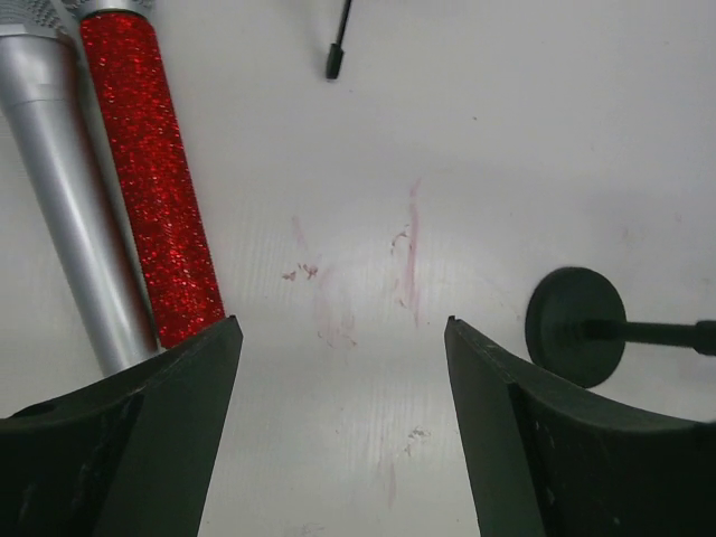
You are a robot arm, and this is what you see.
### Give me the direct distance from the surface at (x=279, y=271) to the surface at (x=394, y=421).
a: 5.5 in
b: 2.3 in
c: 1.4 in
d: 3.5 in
a

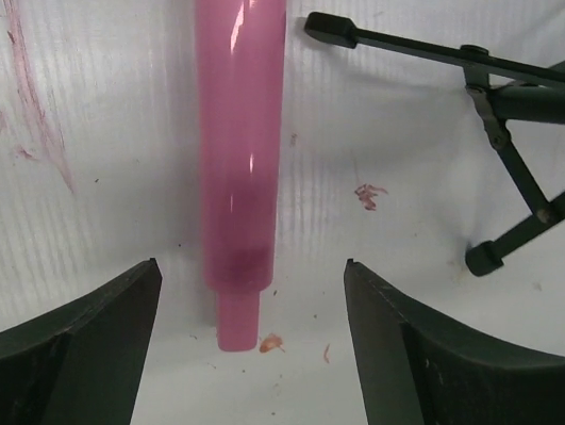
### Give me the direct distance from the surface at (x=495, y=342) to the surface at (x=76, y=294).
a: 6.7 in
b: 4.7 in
a

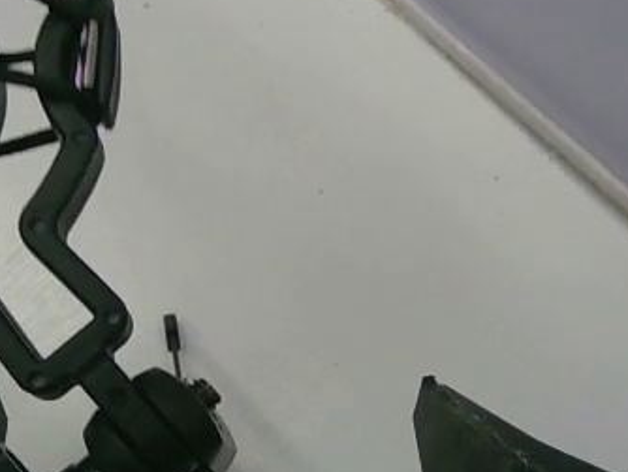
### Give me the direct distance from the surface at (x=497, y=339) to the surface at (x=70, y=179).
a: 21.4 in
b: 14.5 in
b

